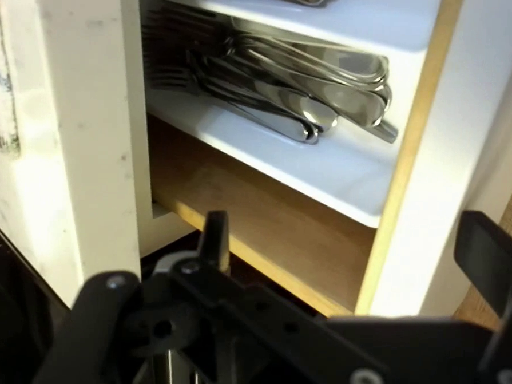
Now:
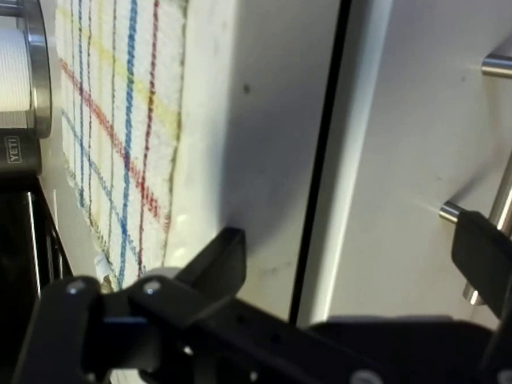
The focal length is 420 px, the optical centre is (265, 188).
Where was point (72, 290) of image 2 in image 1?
on the gripper
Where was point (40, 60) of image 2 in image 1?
out of view
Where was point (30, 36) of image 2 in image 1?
out of view
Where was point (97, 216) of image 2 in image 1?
out of view
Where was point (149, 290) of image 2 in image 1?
on the gripper
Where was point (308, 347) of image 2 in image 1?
on the gripper
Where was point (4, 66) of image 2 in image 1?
out of view
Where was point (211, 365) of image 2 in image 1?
on the gripper
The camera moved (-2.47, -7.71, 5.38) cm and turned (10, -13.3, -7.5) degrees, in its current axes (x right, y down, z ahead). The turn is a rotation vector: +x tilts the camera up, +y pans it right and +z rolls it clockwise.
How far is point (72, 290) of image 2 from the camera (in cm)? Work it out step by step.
Match in image 1: it moves with the camera, so can't triangulate
Estimated depth ≈ 10.3 cm
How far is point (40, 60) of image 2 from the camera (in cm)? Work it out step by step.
Match in image 1: out of view, so can't triangulate
Estimated depth ≈ 42.9 cm
